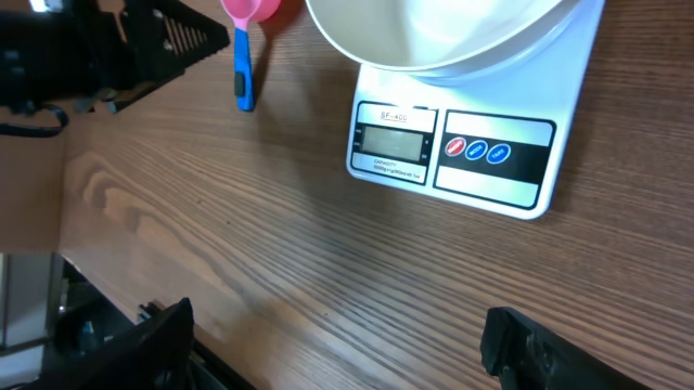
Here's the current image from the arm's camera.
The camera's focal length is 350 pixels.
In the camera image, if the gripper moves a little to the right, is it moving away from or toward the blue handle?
away from

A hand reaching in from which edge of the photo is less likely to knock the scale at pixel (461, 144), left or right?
left

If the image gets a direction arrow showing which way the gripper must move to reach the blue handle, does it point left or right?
left

